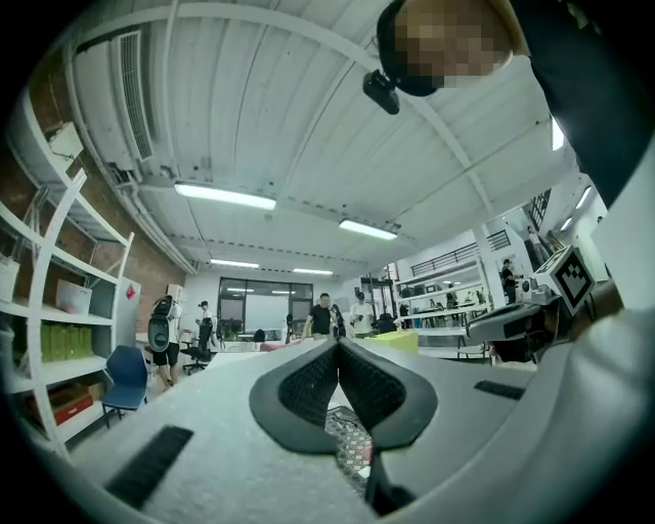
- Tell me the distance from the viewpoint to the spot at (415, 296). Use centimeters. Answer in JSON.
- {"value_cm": 319.0}
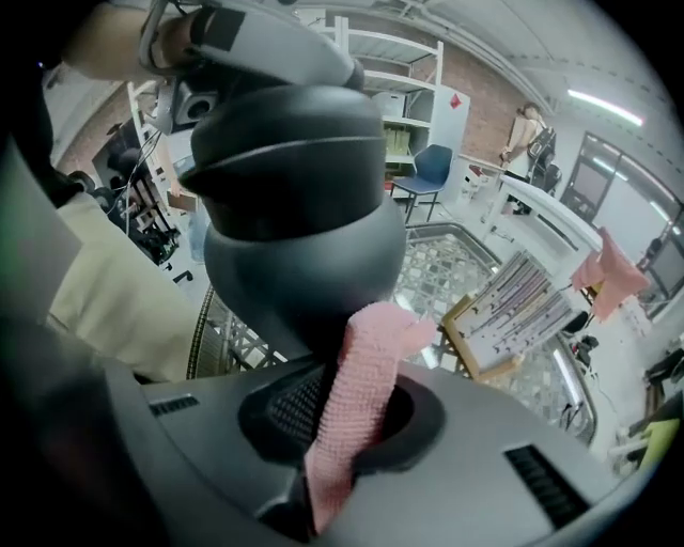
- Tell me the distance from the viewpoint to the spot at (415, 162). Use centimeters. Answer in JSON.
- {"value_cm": 143.7}
